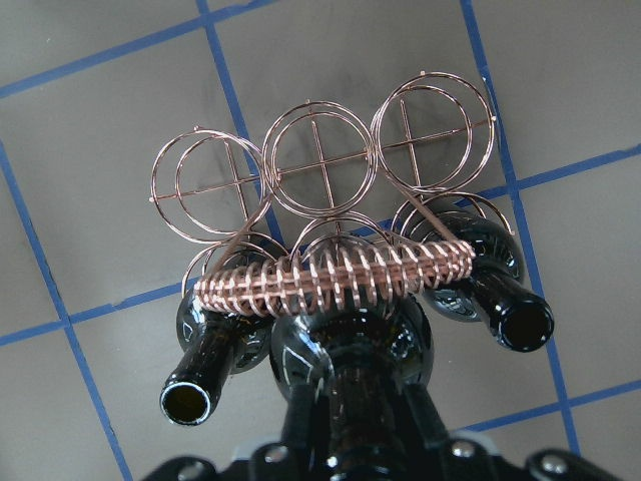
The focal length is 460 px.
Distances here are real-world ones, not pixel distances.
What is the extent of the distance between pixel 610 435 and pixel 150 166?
557 mm

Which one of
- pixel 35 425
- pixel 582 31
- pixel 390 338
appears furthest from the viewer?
pixel 35 425

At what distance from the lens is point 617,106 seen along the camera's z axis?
1.438ft

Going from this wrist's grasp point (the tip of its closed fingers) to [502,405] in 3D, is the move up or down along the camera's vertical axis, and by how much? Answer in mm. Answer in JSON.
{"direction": "down", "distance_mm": 118}

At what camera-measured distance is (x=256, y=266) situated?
154mm

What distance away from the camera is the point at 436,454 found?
0.360 feet

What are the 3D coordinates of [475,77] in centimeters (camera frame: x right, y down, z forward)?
(14.1, -15.2, 43.9)

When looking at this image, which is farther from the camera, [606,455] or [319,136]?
[606,455]

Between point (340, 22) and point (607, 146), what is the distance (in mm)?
283

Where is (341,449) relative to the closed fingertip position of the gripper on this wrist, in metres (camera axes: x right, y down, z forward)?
(-0.007, -0.008, -0.047)

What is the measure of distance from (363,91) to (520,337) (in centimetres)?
29.9

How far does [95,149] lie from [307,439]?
434 millimetres

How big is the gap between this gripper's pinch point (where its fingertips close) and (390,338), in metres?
0.031

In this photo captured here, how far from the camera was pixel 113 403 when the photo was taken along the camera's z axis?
505 millimetres

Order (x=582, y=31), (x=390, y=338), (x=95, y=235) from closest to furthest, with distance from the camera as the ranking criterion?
(x=390, y=338) → (x=582, y=31) → (x=95, y=235)

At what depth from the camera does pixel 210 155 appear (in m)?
0.458

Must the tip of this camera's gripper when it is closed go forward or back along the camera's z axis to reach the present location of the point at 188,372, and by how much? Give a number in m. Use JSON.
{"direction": "forward", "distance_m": 0.070}

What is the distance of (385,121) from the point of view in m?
0.447

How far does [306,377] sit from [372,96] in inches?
13.14

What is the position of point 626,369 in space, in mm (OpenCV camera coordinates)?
(313, 138, 479)

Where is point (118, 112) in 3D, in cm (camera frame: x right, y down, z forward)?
(-20.5, -12.3, 45.5)

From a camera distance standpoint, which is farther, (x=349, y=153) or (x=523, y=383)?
(x=523, y=383)

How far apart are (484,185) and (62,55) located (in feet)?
1.414

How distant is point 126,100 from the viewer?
1.488 feet

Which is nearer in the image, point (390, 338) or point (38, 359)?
point (390, 338)

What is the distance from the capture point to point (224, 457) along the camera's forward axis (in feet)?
1.679

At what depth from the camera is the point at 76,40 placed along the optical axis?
446 mm
